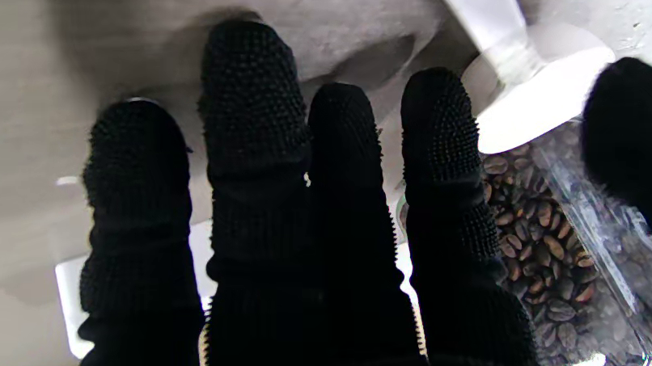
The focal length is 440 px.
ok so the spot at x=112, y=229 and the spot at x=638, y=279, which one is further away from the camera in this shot The spot at x=638, y=279.
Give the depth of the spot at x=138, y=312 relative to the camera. About 0.089 m.
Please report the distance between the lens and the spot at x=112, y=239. About 0.087 m.
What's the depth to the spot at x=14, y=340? About 0.227 m.
